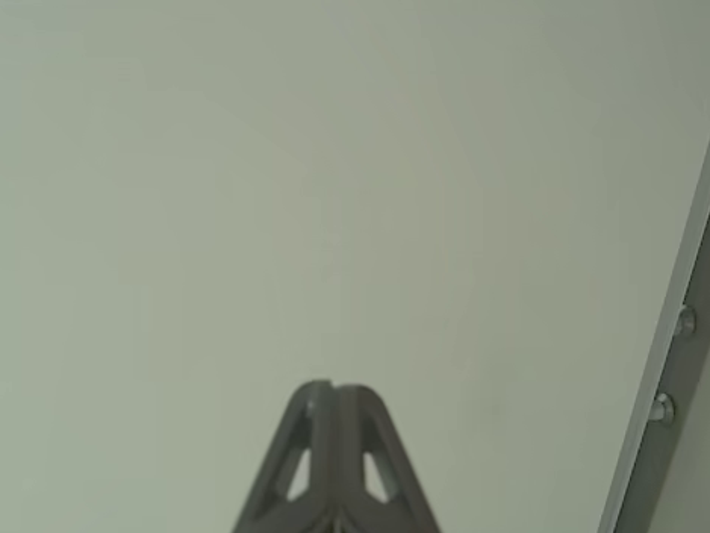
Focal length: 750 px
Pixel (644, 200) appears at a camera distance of 27.2in.
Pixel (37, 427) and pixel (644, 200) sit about 23.8in from each other.
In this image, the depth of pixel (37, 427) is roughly 27.1in.
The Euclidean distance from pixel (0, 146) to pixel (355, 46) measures 11.5in.
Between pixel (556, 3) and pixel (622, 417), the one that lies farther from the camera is pixel (622, 417).
